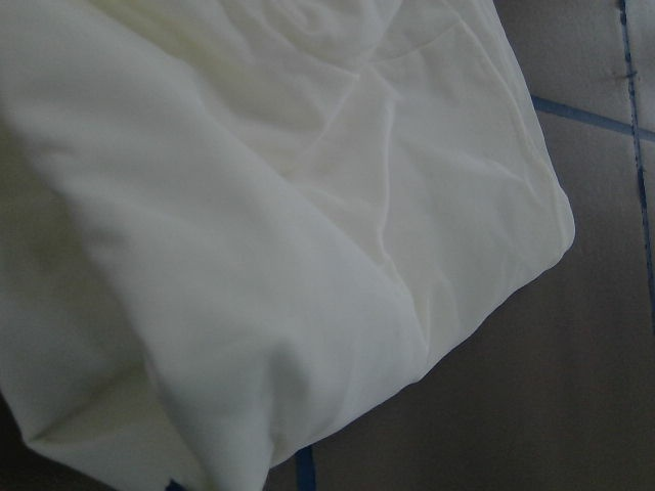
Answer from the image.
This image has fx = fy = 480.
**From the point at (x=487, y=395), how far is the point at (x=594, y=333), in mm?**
142mm

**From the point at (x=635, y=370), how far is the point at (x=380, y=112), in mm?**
343mm

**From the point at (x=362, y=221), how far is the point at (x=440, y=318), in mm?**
75mm

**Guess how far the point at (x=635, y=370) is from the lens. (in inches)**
16.3in.

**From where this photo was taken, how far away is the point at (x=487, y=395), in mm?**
I'd say 291mm.

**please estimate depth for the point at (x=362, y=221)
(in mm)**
It's about 228mm away.

